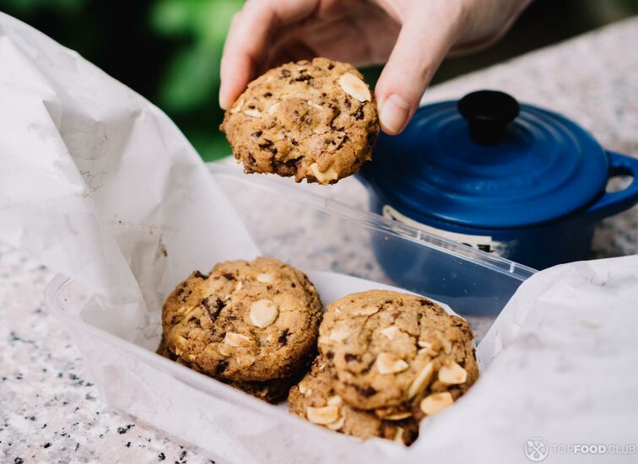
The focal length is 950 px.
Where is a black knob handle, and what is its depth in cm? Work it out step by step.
Position in the image: (488, 115)
Edges: (461, 115), (519, 110)
Apparent size = √((519 − 461)² + (115 − 110)²) = 58 px
True size ≈ 2.7 cm
Distance = focal length × true size / apparent size = 950 × 2.7 / 58 = 44.2 cm
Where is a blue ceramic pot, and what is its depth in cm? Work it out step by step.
Position in the image: (497, 179)
Edges: (365, 166), (636, 196)
Apparent size = √((636 − 365)² + (196 − 166)²) = 273 px
True size ≈ 12.7 cm
Distance = focal length × true size / apparent size = 950 × 12.7 / 273 = 44.2 cm
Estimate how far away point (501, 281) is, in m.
0.42
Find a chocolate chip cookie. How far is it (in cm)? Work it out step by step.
Position in the image: (245, 320)
Edges: (162, 323), (321, 316)
Apparent size = √((321 − 162)² + (323 − 316)²) = 159 px
True size ≈ 6.7 cm
Distance = focal length × true size / apparent size = 950 × 6.7 / 159 = 40.0 cm
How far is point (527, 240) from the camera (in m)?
0.42
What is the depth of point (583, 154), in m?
0.45
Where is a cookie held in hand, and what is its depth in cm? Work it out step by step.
Position in the image: (304, 122)
Edges: (223, 131), (376, 114)
Apparent size = √((376 − 223)² + (131 − 114)²) = 154 px
True size ≈ 6.6 cm
Distance = focal length × true size / apparent size = 950 × 6.6 / 154 = 40.7 cm
